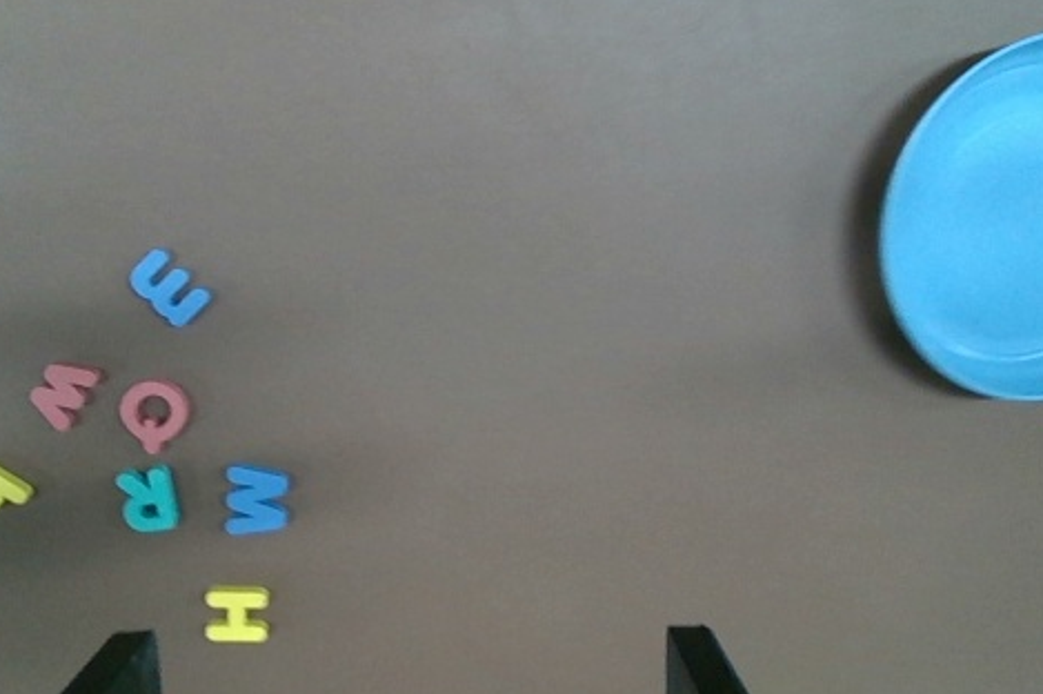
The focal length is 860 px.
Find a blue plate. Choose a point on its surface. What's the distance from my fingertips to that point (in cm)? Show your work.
Where the fingertips would meet: at (414, 641), depth ≈ 16.4 cm
Blue plate: at (1032, 192), depth ≈ 46.7 cm
Ahead = object depth - fingertip depth = 46.7 - 16.4 = 30.3 cm
Right of the fingertips ≈ 31.8 cm
Down from the fingertips ≈ -13.4 cm
Total distance = sqrt(ahead^2 + right^2 + down^2) = sqrt(30.3^2 + 31.8^2 + (-13.4)^2) = 45.9 cm
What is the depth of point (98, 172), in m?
0.42
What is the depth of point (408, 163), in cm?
43.6
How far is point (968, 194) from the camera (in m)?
0.46
